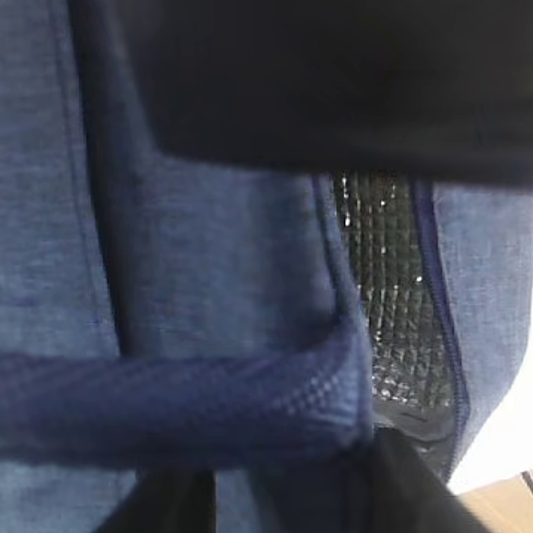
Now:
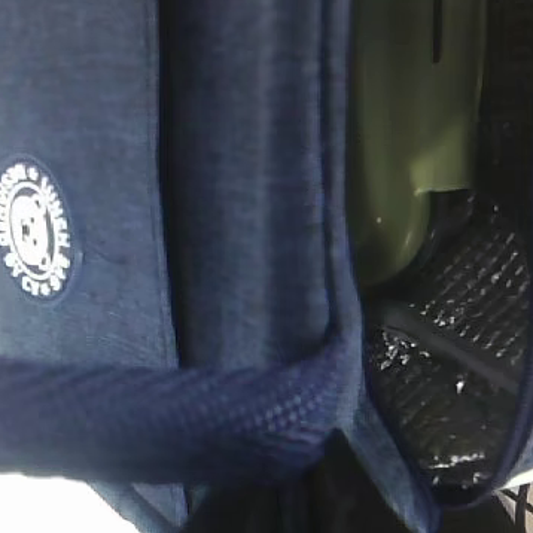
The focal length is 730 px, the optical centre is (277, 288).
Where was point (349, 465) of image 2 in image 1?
on the gripper
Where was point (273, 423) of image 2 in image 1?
moved
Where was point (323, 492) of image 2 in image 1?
on the gripper
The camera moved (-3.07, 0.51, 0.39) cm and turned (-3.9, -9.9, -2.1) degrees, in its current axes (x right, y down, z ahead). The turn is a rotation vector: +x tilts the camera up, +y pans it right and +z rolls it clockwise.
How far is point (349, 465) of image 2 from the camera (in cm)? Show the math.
Match in image 1: it moves with the camera, so can't triangulate
Depth by eye ≈ 10.3 cm
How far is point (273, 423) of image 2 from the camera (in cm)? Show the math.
Match in image 1: it moved, so can't triangulate
Depth by eye ≈ 9.4 cm
